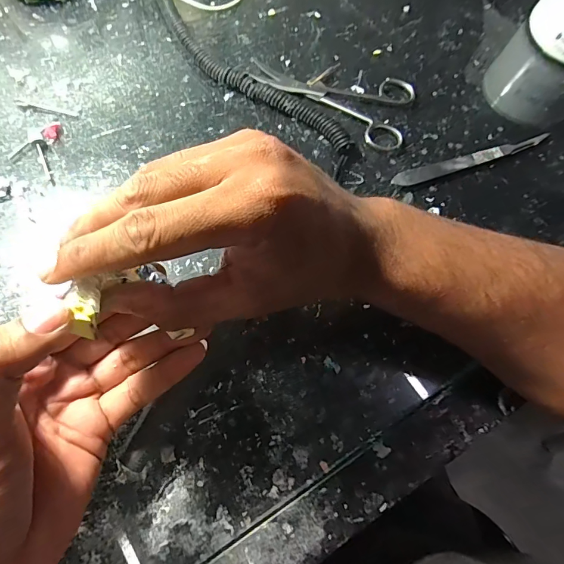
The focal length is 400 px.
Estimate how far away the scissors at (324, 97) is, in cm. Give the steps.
Edge pixels: (251, 60), (414, 100)
Real span across the line of sight ≈ 13.9 cm
Apparent span = √((414 − 251)² + (100 − 60)²) = 168 px
Depth = focal length × real span / apparent span = 400 × 13.9 / 168 = 33.1 cm
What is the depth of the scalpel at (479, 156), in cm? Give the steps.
Edge pixels: (390, 180), (544, 139)
Real span across the line of sight ≈ 12.4 cm
Apparent span = √((544 − 390)² + (180 − 139)²) = 159 px
Depth = focal length × real span / apparent span = 400 × 12.4 / 159 = 31.2 cm
